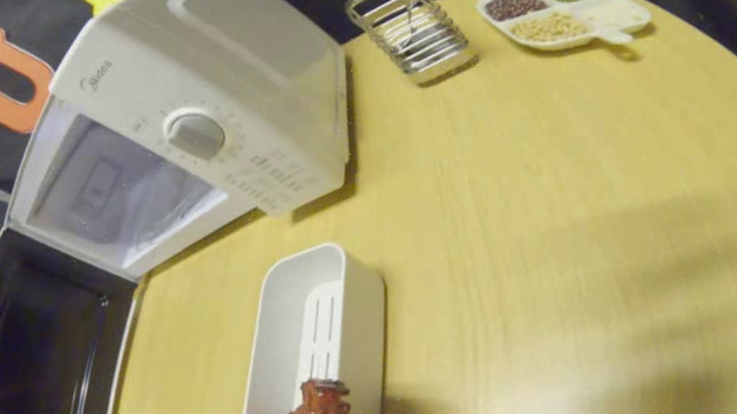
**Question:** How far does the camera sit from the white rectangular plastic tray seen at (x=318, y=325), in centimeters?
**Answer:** I'd say 24.4 cm.

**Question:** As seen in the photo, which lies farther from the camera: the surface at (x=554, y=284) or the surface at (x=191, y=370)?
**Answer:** The surface at (x=191, y=370) is more distant.

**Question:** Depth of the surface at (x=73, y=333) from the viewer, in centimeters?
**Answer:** The camera is 35.5 cm from the surface at (x=73, y=333).

